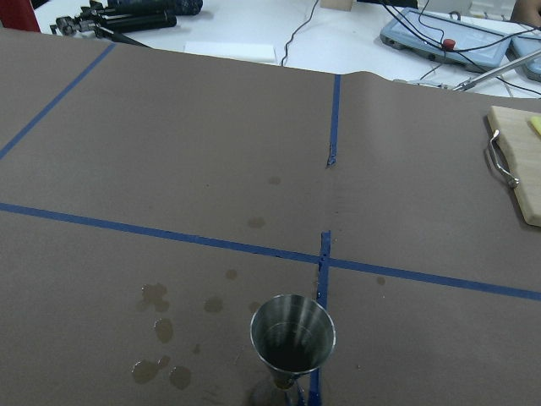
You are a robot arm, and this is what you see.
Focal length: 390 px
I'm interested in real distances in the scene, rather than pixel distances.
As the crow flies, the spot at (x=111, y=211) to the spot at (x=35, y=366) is 17.0 centimeters.
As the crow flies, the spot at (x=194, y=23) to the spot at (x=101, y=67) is 46.9 centimeters.
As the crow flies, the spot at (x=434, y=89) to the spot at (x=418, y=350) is 47.9 centimeters.
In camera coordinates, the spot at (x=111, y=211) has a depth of 42.8 centimeters.
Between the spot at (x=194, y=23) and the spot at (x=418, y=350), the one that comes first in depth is the spot at (x=418, y=350).
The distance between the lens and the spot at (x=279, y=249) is 40.6 centimeters.
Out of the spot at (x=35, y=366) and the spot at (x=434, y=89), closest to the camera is the spot at (x=35, y=366).
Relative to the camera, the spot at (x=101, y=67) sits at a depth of 63.9 centimeters.
